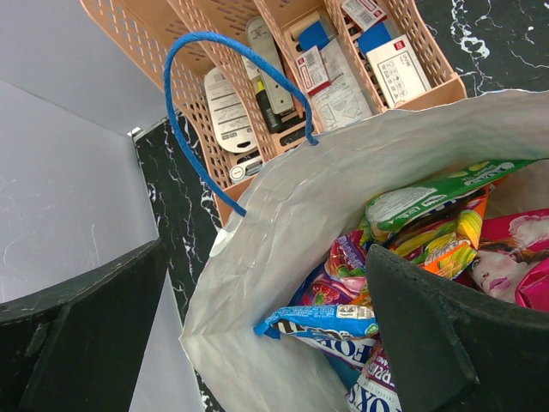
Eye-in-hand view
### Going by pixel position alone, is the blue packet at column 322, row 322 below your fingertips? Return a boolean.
True.

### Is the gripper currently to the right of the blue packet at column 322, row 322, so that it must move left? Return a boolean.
False

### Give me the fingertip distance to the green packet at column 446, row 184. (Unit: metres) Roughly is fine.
0.22 metres.

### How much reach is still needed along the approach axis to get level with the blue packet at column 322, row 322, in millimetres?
36 millimetres.

